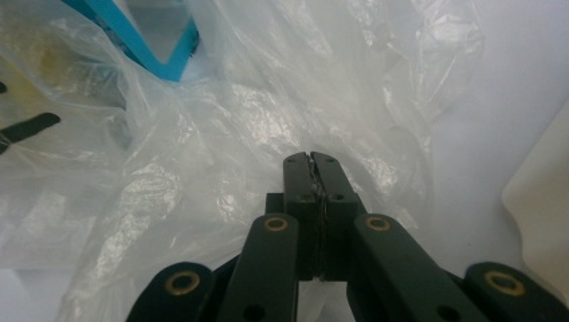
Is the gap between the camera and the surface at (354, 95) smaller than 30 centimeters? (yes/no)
yes

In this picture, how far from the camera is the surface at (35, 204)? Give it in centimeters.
roughly 9.5 centimeters

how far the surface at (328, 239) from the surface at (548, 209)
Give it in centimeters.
roughly 9.3 centimeters

